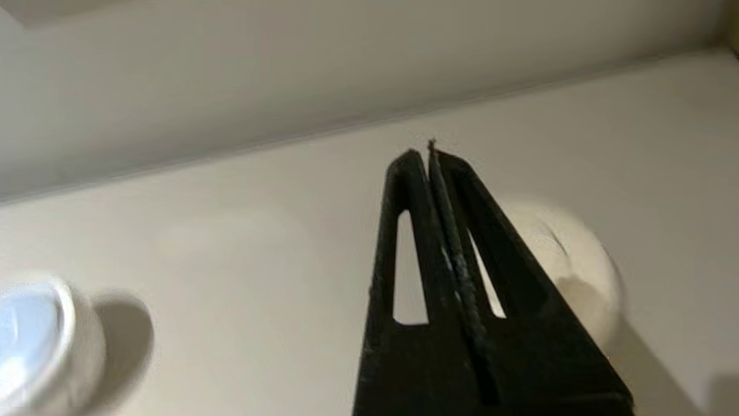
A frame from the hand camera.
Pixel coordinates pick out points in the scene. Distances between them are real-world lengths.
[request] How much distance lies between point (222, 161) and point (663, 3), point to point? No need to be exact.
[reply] 39 cm
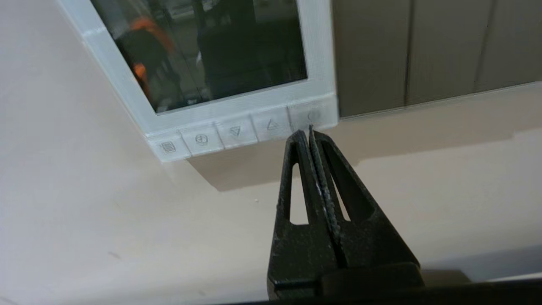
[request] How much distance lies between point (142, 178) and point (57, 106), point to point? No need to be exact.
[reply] 6 cm
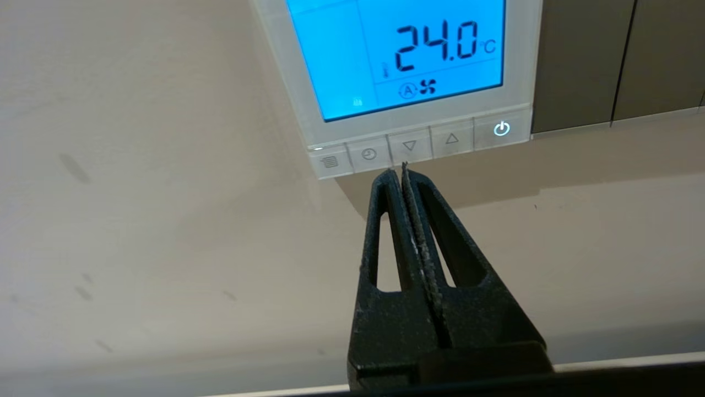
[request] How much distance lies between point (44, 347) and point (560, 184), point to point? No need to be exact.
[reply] 43 cm
